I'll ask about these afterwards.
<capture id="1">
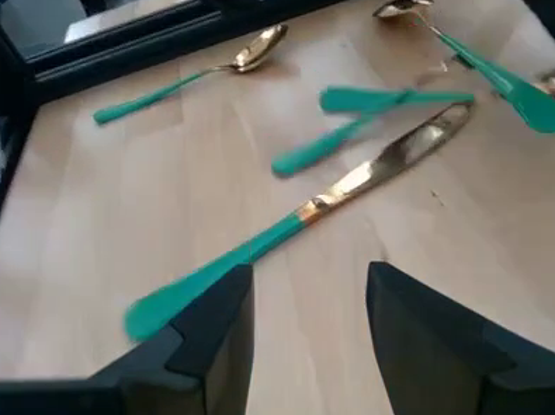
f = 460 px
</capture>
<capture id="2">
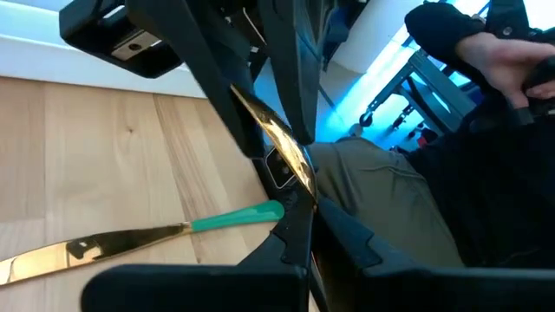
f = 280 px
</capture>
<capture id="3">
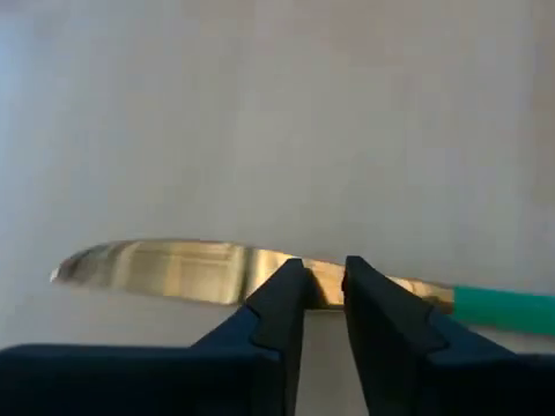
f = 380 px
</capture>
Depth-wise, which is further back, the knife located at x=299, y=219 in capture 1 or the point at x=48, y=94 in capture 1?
the point at x=48, y=94 in capture 1
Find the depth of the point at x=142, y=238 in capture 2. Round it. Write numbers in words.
twenty-two centimetres
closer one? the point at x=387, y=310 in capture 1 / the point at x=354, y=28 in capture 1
the point at x=387, y=310 in capture 1
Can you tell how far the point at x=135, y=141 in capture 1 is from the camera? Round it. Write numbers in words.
thirty-three centimetres
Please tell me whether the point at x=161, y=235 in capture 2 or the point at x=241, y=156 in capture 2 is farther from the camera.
the point at x=241, y=156 in capture 2
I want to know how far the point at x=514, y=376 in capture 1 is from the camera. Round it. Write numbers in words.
six centimetres
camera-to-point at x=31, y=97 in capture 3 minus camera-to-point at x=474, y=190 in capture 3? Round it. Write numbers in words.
four centimetres
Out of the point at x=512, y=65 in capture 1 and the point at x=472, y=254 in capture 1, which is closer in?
the point at x=472, y=254 in capture 1
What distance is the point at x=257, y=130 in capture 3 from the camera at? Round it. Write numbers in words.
twelve centimetres
